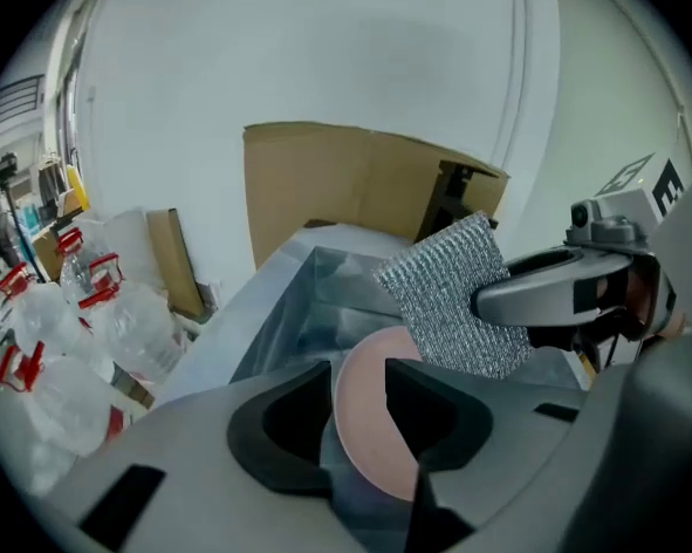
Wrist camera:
(1) distance camera the pink plate near (369, 438)
(Unit: m)
Solution: 0.17 m
(2) Determine the additional camera distance of the spot at pixel (313, 300) over the spot at pixel (306, 247). (Unit: m)
Solution: 0.08 m
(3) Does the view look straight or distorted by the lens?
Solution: Distorted, like a fisheye lens
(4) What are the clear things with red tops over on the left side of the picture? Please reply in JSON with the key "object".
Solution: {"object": "large plastic bottles"}
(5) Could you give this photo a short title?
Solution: Robot grippers washing up
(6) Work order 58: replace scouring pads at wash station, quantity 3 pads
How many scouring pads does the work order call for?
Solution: The work order calls for 3 pads.
